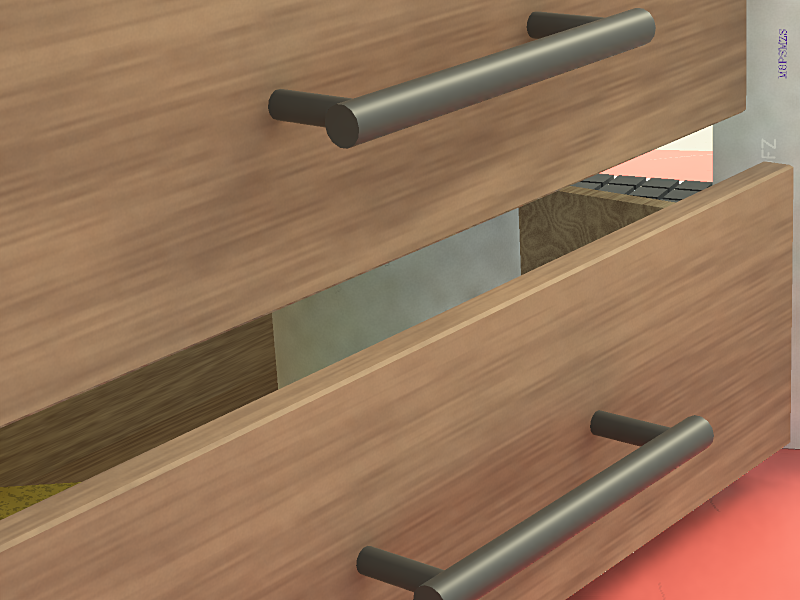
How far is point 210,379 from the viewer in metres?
0.755

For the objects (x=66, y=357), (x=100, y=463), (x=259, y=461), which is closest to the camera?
(x=66, y=357)

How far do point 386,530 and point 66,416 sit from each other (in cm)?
22.7

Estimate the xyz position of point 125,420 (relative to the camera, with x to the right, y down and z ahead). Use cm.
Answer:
(-10.6, 4.6, 72.2)

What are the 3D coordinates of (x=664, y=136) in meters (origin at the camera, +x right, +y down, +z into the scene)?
(0.087, -0.054, 0.618)

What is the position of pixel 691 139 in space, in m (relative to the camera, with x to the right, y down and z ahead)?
(0.554, -0.305, 3.562)

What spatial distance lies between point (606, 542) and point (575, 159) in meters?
0.122

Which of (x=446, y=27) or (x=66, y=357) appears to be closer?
(x=66, y=357)

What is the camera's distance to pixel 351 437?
0.488 meters

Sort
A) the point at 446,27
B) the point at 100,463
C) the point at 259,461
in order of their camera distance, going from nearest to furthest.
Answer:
the point at 259,461, the point at 446,27, the point at 100,463

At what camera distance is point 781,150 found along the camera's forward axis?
68.0 cm

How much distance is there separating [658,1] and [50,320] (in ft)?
0.850

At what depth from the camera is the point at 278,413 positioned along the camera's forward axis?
0.465 meters

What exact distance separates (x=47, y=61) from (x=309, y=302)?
0.228 meters

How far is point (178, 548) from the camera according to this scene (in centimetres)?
44.5

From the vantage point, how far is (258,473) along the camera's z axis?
0.462 metres

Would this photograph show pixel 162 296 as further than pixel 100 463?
No

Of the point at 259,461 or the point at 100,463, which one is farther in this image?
the point at 100,463

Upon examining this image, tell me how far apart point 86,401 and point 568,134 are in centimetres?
23.1

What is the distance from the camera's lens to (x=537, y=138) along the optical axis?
563 mm

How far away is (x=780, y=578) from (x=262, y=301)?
233 mm

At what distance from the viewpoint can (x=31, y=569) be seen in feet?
1.345

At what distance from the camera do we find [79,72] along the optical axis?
1.381 ft
